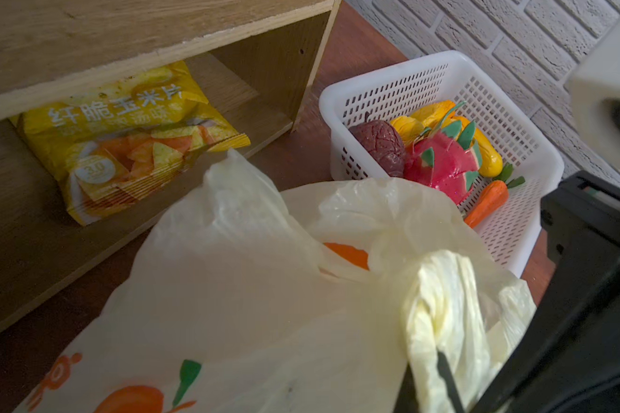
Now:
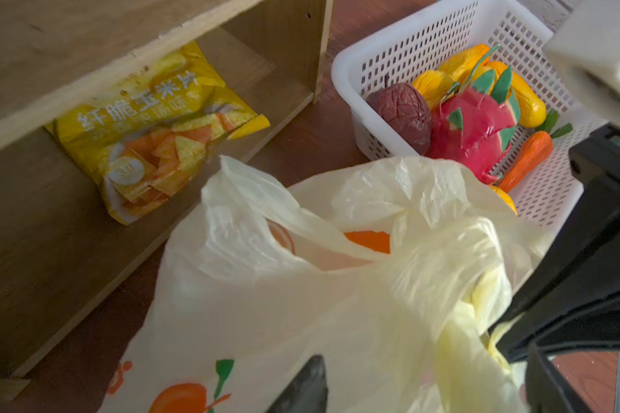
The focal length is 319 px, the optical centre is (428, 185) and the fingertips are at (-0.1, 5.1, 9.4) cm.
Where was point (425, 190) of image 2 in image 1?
[412, 210]
